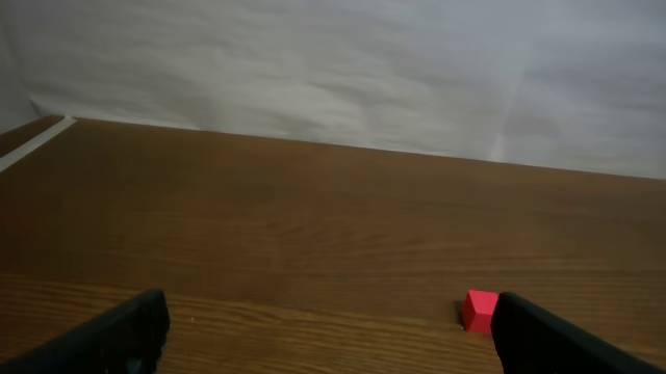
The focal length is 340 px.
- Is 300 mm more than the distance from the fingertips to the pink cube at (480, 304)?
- yes
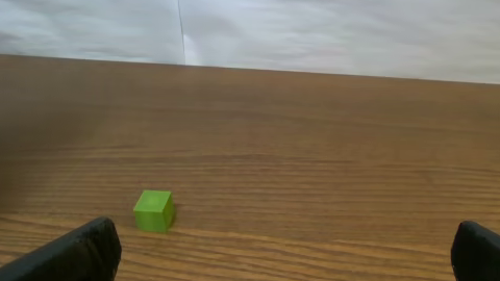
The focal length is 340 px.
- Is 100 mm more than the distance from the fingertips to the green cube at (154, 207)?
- no
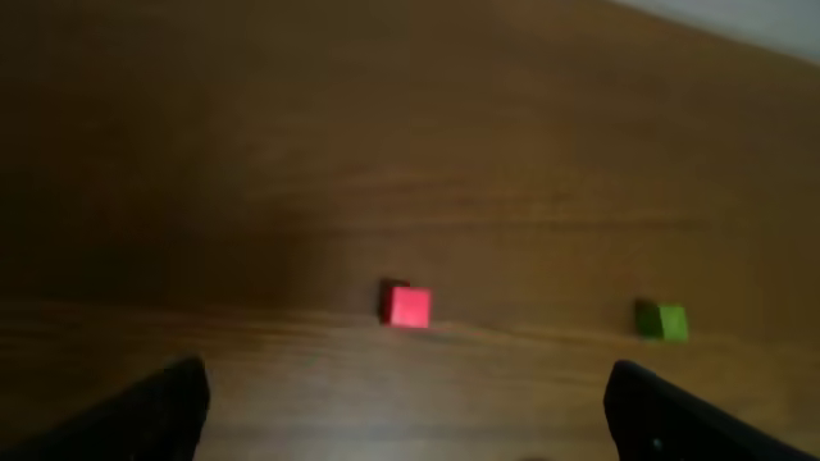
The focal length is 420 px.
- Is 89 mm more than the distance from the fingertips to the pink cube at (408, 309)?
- no
